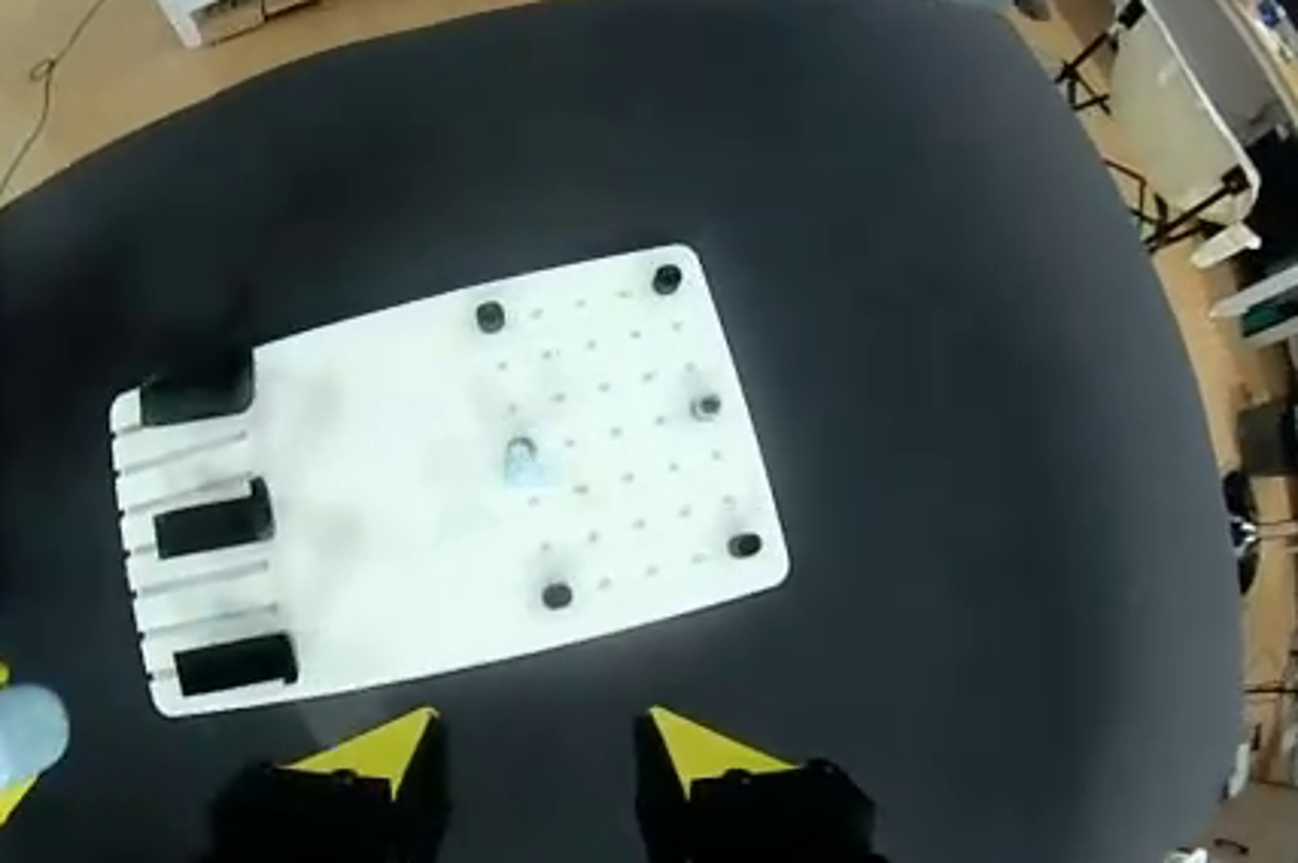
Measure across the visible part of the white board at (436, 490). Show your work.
True size ≈ 15.8 cm
Opposite edges: (391, 311), (480, 665)
Apparent size = √((480 - 391)² + (665 - 311)²) = 365 px
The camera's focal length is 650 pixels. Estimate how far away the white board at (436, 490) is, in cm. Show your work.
Depth = focal length · true size / apparent size = 650 · 15.8 / 365 = 28.1 cm
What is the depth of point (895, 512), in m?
0.273
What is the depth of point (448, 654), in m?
0.255
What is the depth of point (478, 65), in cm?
29.9
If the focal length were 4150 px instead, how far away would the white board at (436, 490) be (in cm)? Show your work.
Depth = focal length · true size / apparent size = 4150 · 15.8 / 365 = 179.6 cm
